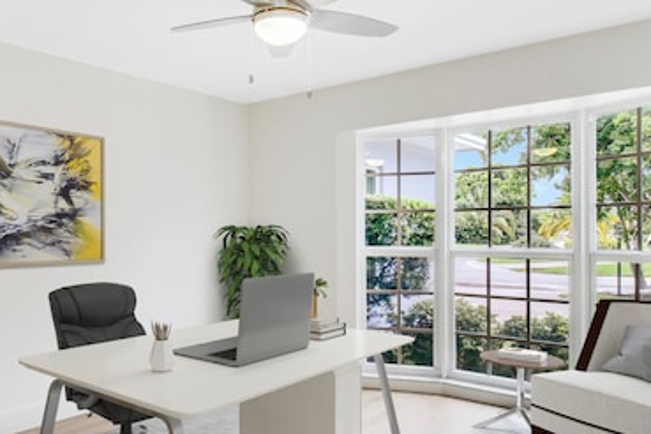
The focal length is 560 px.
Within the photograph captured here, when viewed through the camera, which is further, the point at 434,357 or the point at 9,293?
the point at 434,357

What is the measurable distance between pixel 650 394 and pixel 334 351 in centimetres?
169

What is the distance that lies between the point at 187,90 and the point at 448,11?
2.31 m

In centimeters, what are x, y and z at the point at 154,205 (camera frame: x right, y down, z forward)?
(-138, -9, 434)

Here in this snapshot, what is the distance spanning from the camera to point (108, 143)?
3975 millimetres

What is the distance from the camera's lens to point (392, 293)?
15.9ft

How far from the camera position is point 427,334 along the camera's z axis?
15.5 feet

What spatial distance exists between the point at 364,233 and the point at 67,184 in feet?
8.09

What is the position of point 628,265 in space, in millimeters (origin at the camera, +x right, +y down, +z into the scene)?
(1964, 326, 4017)

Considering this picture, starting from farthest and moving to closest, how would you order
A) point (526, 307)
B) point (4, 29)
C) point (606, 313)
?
point (526, 307) > point (606, 313) > point (4, 29)

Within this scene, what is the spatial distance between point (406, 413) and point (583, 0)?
2761 mm

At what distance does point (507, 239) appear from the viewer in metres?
4.48

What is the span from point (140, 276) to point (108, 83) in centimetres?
148

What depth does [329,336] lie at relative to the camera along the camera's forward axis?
2.82 meters

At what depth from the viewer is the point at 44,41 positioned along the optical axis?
336cm

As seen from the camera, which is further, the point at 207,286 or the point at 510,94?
the point at 207,286

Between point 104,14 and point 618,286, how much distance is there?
3.69 meters

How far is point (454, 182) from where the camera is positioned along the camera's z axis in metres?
4.69

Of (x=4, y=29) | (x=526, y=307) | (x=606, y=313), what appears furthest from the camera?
(x=526, y=307)

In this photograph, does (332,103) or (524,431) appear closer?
(524,431)

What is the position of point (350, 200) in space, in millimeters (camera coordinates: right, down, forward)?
(184, -139, 4811)

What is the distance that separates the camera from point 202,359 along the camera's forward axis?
7.55 ft

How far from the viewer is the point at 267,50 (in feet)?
12.3
